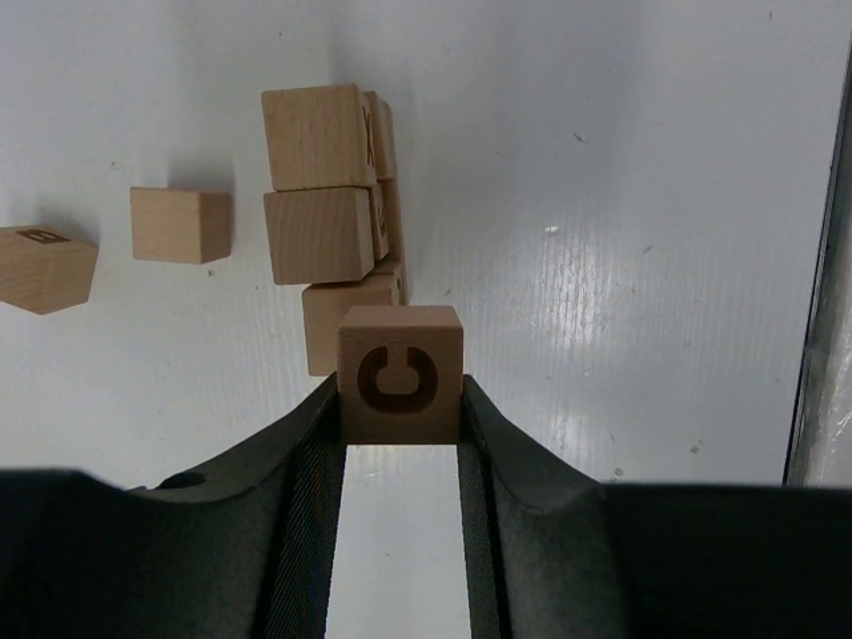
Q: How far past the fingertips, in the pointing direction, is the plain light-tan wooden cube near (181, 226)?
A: approx. 0.082 metres
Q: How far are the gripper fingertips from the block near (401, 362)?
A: approx. 0.021 metres
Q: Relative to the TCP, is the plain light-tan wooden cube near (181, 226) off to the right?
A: no
